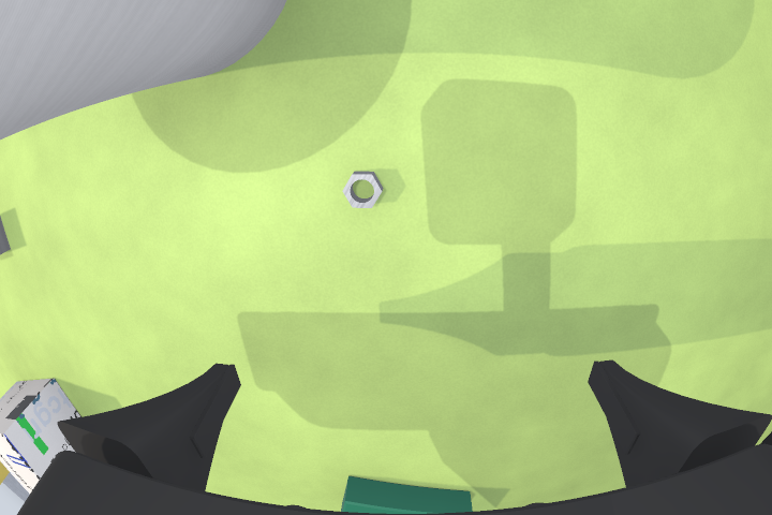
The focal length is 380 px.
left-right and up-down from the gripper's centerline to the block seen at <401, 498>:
left: 0.6 centimetres, down: 9.8 centimetres
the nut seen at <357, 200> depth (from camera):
10.6 centimetres
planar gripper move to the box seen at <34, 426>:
left: 21.0 centimetres, down: 6.6 centimetres
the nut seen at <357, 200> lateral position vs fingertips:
left: 1.6 centimetres
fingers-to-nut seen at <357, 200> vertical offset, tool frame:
up: 3.9 centimetres
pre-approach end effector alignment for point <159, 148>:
left: 8.3 centimetres, up: 5.9 centimetres
